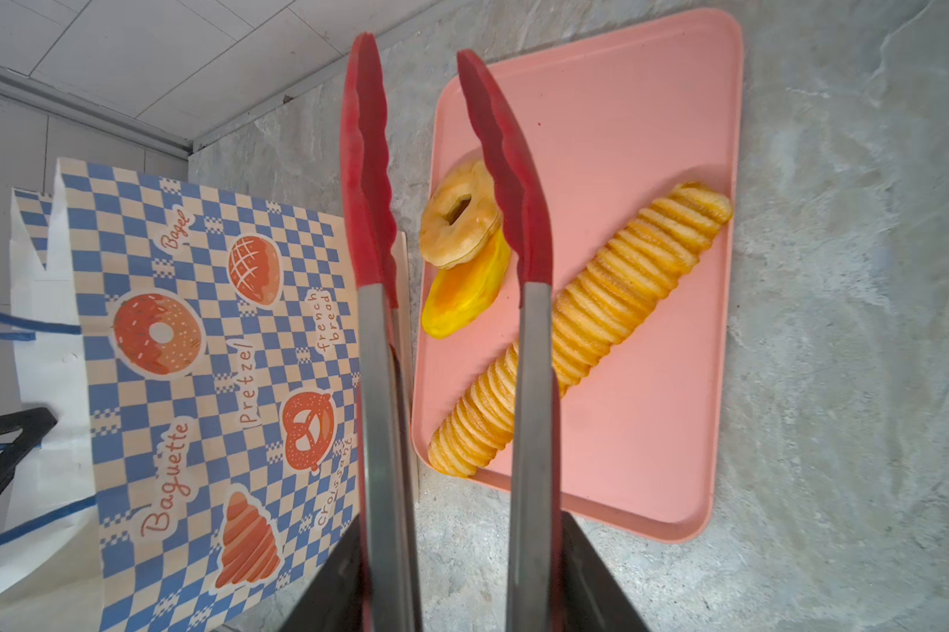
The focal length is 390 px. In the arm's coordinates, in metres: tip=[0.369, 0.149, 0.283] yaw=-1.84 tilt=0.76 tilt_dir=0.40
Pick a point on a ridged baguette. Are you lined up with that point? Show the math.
Ridged baguette: at (635, 269)
Spot straight below the gripper: (466, 529)
Error right in the image ~ 0.011 m
Error up in the image ~ 0.098 m
Image right, in the arm's axes = (cos(yaw), sin(yaw)) = (cos(-1.84), sin(-1.84)) = (-0.266, -0.964)
Image up, in the arm's axes = (-sin(yaw), cos(yaw)) = (0.964, -0.266)
Move = error right * image right + error up * image up = 0.011 * (-0.266, -0.964) + 0.098 * (0.964, -0.266) = (0.092, -0.037) m
New position = tip + move = (0.369, 0.149) + (0.092, -0.037) = (0.461, 0.112) m
Distance to move = sqrt(0.092**2 + (-0.037)**2) = 0.099 m
Lined up (within 0.02 m)? 0.099 >= 0.02, so no
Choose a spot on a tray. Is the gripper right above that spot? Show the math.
Tray: at (627, 101)
Spot straight below the gripper: (466, 529)
Error right in the image ~ 0.008 m
Error up in the image ~ 0.236 m
Image right, in the arm's axes = (cos(yaw), sin(yaw)) = (cos(-1.84), sin(-1.84)) = (-0.266, -0.964)
Image up, in the arm's axes = (-sin(yaw), cos(yaw)) = (0.964, -0.266)
Move = error right * image right + error up * image up = 0.008 * (-0.266, -0.964) + 0.236 * (0.964, -0.266) = (0.225, -0.070) m
New position = tip + move = (0.369, 0.149) + (0.225, -0.070) = (0.594, 0.079) m
Distance to move = sqrt(0.225**2 + (-0.070)**2) = 0.236 m
Lined up (within 0.02 m)? 0.236 >= 0.02, so no
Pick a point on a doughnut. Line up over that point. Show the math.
Doughnut: at (156, 325)
Spot straight below the gripper: (466, 529)
Error right in the image ~ -0.217 m
Error up in the image ~ 0.053 m
Image right, in the arm's axes = (cos(yaw), sin(yaw)) = (cos(-1.84), sin(-1.84)) = (-0.266, -0.964)
Image up, in the arm's axes = (-sin(yaw), cos(yaw)) = (0.964, -0.266)
Move = error right * image right + error up * image up = -0.217 * (-0.266, -0.964) + 0.053 * (0.964, -0.266) = (0.109, 0.195) m
New position = tip + move = (0.369, 0.149) + (0.109, 0.195) = (0.478, 0.344) m
Distance to move = sqrt(0.109**2 + 0.195**2) = 0.223 m
Lined up before moving (within 0.02 m)? 0.223 >= 0.02, so no
